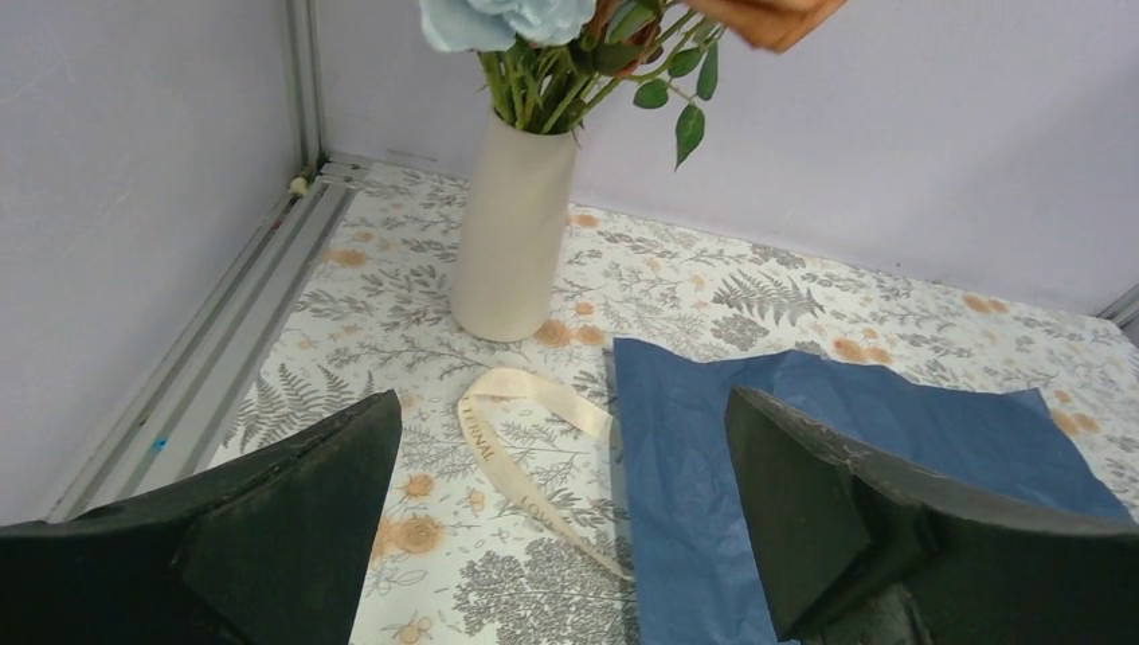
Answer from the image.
- Which statement about distance from the camera is true: the vase is nearer or the pale blue bloom is nearer?
- The pale blue bloom is nearer
- If you set aside whichever of the vase and the pale blue bloom is farther from the camera, is the vase what remains?
- No
